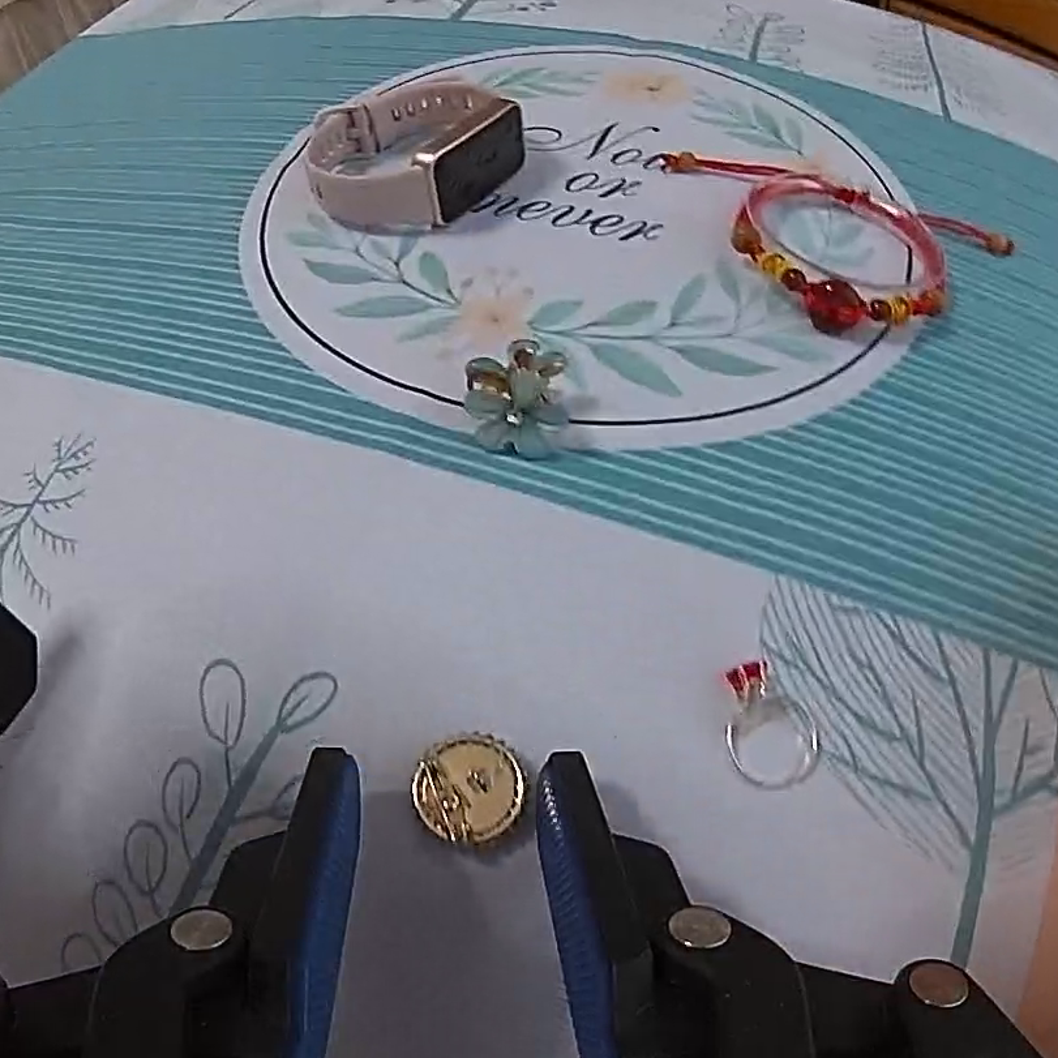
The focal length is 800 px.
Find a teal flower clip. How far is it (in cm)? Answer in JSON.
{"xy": [515, 406], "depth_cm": 16.0}
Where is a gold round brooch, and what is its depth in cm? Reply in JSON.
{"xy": [470, 791], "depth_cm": 13.0}
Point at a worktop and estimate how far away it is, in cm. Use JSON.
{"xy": [281, 602], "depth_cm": 15.5}
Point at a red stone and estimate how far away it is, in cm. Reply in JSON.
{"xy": [770, 739], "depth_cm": 13.1}
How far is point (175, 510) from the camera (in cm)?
17.0
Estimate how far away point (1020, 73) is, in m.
0.251
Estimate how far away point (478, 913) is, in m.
0.123
